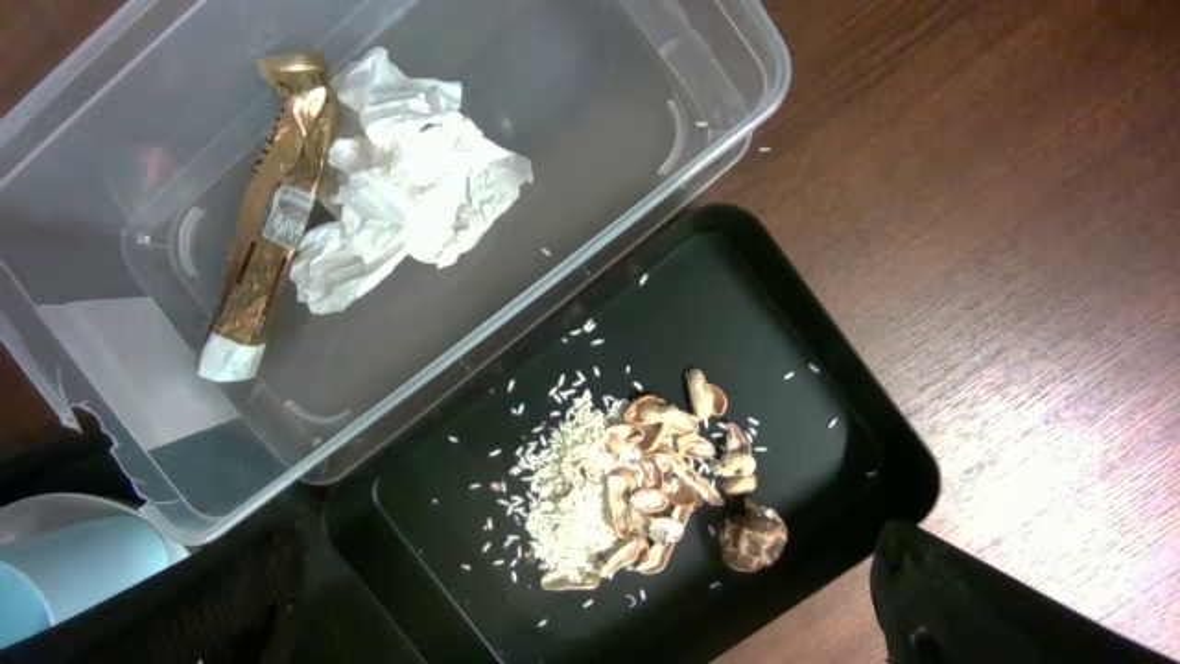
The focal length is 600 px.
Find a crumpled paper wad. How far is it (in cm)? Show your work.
Pixel: (415, 192)
Edges: (293, 264), (461, 112)
Span in the image = sqrt((461 - 293)^2 + (264 - 112)^2) = 227 px
Actual span ≈ 11.4 cm
Depth = focal length * actual span / span in the image = 600 * 11.4 / 227 = 30.1 cm
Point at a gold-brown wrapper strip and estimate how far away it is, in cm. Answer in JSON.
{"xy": [279, 205], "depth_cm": 30.0}
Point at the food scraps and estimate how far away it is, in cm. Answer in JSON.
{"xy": [637, 487], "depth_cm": 32.7}
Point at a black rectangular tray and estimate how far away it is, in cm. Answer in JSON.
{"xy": [867, 443], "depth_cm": 32.0}
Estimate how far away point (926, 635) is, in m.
0.08
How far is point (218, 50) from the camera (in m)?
0.27
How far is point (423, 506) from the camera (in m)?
0.34
